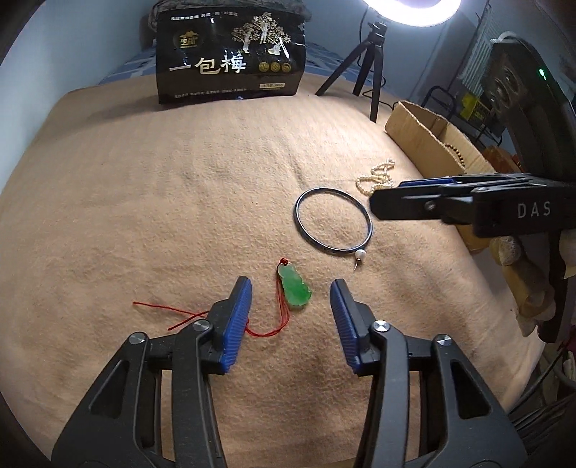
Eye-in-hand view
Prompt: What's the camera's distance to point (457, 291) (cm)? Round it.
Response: 17

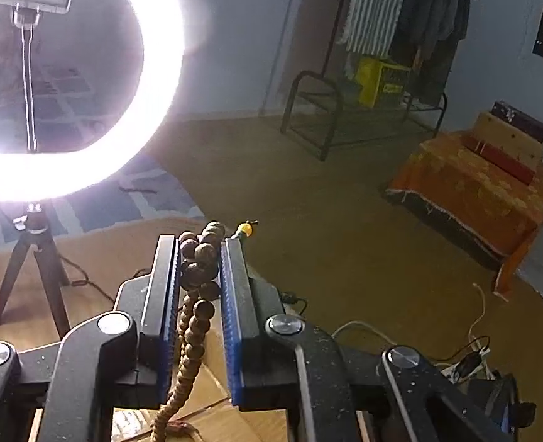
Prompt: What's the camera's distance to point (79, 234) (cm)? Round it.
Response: 59

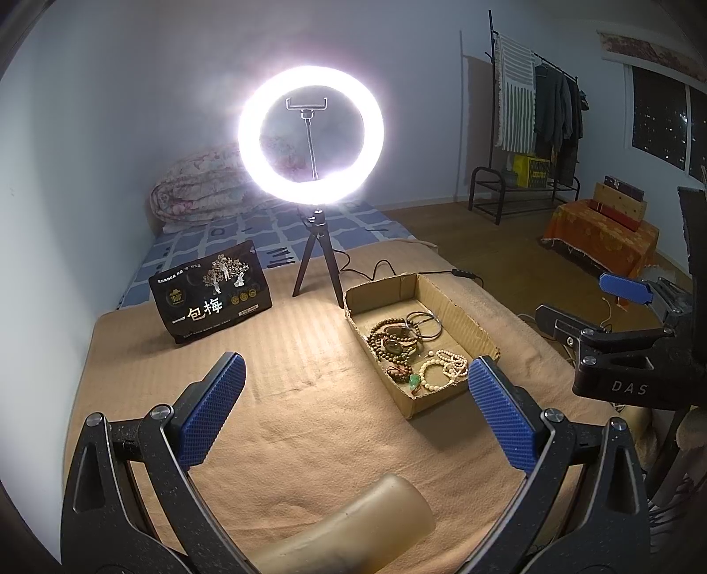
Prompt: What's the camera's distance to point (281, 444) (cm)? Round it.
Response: 32

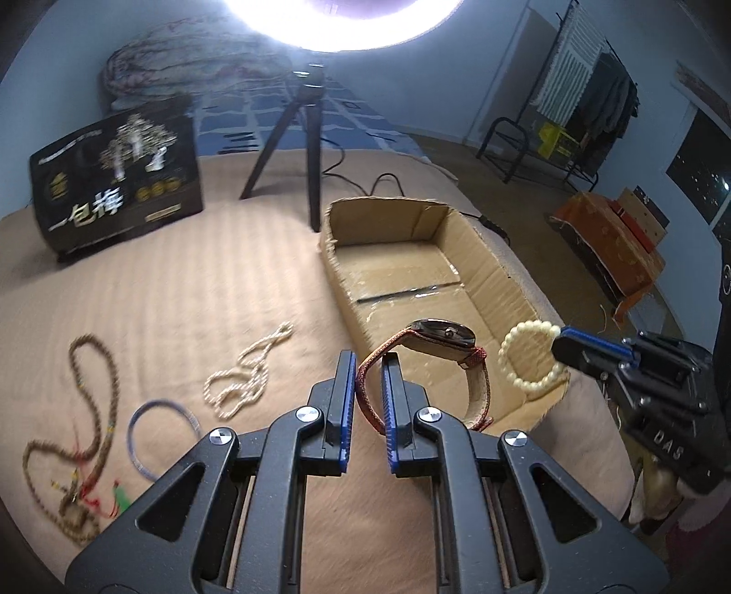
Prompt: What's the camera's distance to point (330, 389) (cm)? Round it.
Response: 9

